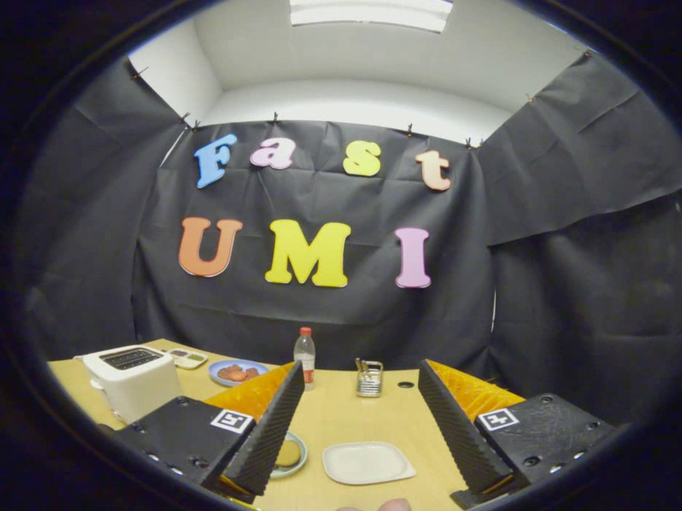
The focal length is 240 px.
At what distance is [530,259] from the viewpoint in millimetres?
739

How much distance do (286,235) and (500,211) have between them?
1035 millimetres

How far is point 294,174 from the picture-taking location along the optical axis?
3.576 feet

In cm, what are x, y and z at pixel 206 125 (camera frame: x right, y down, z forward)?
(-91.0, -95.2, 108.6)

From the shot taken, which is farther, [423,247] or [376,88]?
[376,88]

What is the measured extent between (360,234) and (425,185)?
45.7 cm

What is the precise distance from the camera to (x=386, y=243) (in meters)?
1.055

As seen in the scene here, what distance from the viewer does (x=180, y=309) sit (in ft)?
2.874

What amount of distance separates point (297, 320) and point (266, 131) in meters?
1.167

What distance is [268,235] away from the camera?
3.374 ft

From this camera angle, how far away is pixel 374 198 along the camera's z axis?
1.109m

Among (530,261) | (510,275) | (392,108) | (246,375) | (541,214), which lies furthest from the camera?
(392,108)

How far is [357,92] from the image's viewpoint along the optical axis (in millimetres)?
1271

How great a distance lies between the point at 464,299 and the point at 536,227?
1.665 feet

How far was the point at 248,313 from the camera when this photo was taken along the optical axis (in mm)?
937

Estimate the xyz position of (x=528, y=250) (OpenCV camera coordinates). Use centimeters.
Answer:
(77.9, -2.9, 75.5)

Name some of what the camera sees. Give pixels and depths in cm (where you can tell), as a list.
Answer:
- tan table [339, 420]: 42.1 cm
- pale square tray [367, 462]
- clear bottle [305, 357]
- small wire basket [369, 380]
- white toaster [132, 377]
- blue plate [237, 372]: 59.9 cm

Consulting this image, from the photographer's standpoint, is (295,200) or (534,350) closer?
(534,350)
